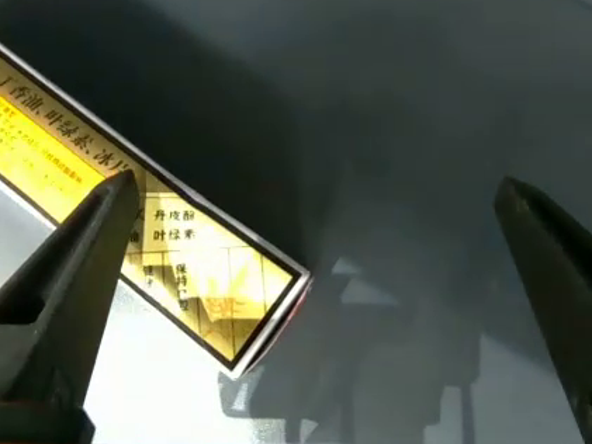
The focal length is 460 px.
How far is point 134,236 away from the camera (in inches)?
5.05

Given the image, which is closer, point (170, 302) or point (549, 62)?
point (170, 302)

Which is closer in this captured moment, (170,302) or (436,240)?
(170,302)

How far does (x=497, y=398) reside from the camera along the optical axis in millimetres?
167

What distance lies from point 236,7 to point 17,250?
14.1 centimetres

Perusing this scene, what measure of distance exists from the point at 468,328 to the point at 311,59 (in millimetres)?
124

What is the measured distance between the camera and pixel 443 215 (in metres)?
0.181

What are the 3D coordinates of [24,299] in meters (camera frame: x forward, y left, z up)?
(0.083, 0.050, -0.014)

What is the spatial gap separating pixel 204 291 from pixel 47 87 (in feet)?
0.270

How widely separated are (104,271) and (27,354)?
3.4 cm

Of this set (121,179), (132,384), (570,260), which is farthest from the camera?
(132,384)

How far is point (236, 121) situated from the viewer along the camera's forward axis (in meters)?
0.193

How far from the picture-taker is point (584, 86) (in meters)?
0.195

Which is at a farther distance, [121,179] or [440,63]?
[440,63]

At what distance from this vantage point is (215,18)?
208mm

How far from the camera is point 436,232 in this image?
0.587 ft

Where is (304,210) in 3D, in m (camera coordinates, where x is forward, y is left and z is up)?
(0.180, -0.003, 0.005)

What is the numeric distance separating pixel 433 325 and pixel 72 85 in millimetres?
180

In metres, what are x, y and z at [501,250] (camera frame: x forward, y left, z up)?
(0.178, -0.076, -0.011)

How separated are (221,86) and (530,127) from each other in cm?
12.8

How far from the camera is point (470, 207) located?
0.182 meters

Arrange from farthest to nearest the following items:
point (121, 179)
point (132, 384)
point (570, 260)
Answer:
point (132, 384) > point (121, 179) > point (570, 260)

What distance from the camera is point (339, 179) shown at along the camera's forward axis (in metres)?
0.183
